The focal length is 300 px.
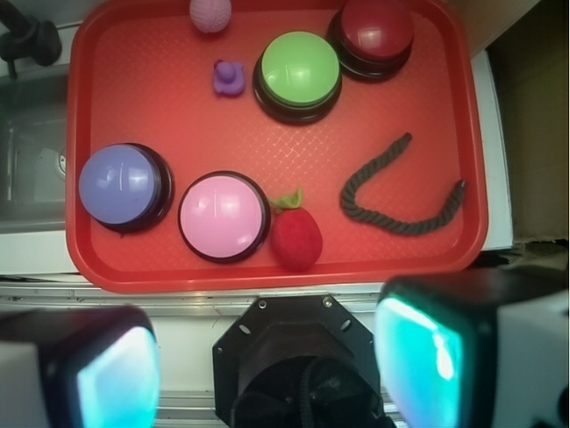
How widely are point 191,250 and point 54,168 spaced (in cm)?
17.4

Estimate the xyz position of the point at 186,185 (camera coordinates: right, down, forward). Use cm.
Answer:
(-8.5, -3.2, 29.5)

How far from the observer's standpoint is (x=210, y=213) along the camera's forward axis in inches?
10.18

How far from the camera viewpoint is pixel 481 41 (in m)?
0.280

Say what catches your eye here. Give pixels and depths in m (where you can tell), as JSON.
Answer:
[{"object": "dark green braided cord", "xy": [389, 224]}, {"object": "red plastic tray", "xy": [89, 89], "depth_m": 0.295}, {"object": "pale-green domed button", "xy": [299, 69], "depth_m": 0.267}]

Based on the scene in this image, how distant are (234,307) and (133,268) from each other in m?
0.109

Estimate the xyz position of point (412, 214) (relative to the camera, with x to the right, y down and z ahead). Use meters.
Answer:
(0.142, -0.004, 0.289)

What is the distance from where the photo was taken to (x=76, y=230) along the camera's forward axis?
278mm

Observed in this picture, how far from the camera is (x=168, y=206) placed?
289 mm

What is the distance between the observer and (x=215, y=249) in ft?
0.859

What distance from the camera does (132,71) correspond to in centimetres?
29.9

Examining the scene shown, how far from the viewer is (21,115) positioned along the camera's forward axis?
303mm

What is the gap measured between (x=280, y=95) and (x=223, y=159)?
3.23 inches

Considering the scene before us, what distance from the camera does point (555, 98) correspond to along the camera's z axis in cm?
24.4

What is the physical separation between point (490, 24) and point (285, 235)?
0.954 feet
